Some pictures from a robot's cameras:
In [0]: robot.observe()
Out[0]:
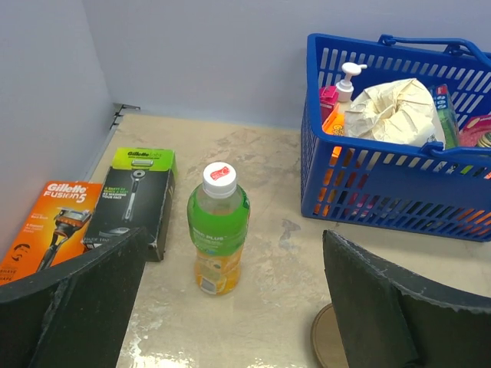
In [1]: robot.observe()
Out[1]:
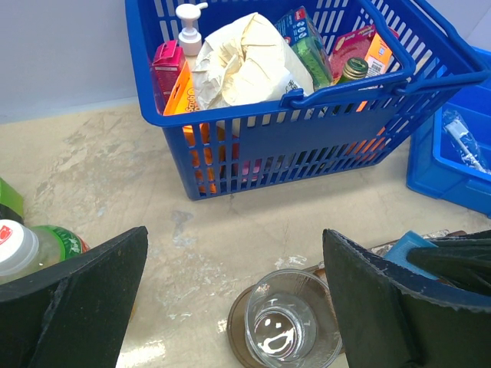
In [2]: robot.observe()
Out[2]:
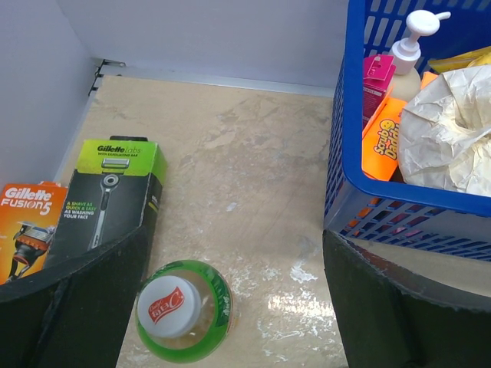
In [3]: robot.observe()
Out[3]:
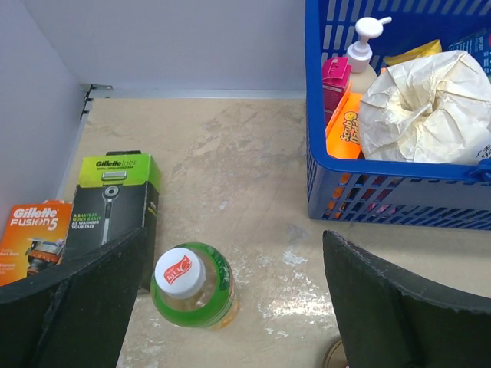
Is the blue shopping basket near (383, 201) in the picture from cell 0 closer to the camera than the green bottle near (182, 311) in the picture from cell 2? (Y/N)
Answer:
N
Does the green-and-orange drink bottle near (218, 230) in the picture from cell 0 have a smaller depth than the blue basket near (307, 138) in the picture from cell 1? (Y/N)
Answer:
Y
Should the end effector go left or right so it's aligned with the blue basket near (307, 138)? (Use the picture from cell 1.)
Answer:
right
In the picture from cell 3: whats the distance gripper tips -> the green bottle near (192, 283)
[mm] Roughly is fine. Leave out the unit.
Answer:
57
